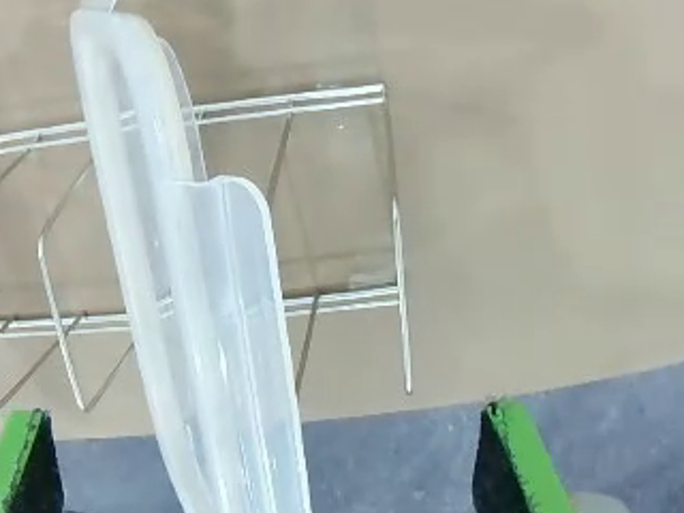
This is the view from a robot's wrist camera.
So how far away from us is the surface at (249, 1) in this picture? Measure in cm.
29.0 centimetres
In this picture, how far from the camera is the surface at (306, 300)? Measure in cm.
34.4 centimetres
What's the distance to the surface at (122, 405) from the camera position? Measure in cm.
37.5 centimetres
Which is farther away in this picture, the surface at (182, 321) or the surface at (71, 274)?
The surface at (71, 274)
Where along the depth axis is the surface at (249, 204), counting from the camera? Measure in cm.
15.7 centimetres
